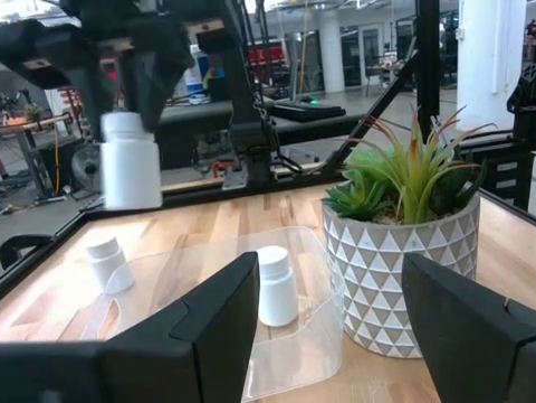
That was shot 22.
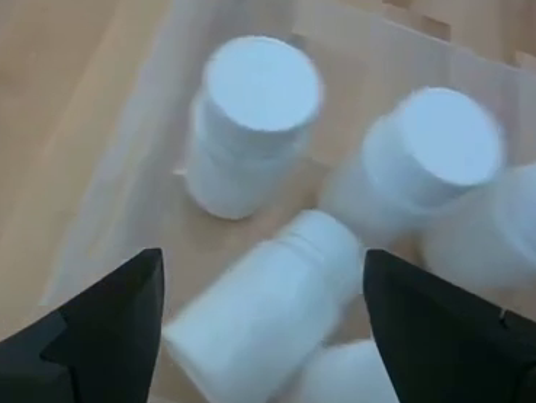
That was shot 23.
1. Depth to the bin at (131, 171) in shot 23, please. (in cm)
It's 20.9 cm away.
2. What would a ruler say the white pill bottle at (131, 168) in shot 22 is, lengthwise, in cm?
It's 7.1 cm long.
